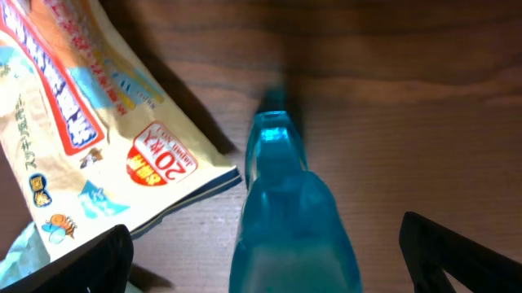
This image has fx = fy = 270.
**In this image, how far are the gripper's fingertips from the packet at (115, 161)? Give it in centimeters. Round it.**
9 centimeters

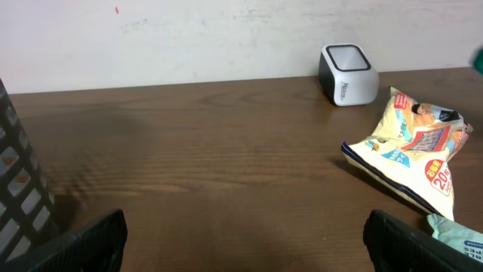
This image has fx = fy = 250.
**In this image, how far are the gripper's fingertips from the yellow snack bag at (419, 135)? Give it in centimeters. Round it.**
34 centimeters

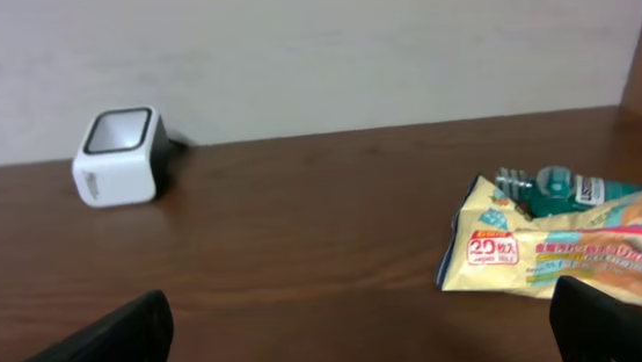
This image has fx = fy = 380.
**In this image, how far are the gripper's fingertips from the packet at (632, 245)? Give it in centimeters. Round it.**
27 centimeters

